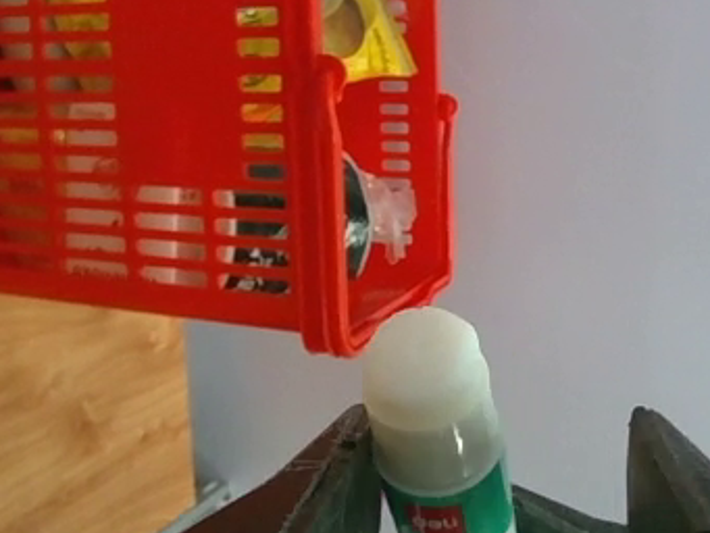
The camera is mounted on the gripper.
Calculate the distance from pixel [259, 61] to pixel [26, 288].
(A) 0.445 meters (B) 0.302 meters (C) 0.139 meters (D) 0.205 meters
D
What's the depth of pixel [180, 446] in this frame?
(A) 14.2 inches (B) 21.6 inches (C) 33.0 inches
C
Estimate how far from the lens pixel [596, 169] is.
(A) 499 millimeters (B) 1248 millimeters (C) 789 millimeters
C
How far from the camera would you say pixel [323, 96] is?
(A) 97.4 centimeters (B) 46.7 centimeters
B
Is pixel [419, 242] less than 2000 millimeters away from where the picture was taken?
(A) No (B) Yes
B
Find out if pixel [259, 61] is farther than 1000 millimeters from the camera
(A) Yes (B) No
B
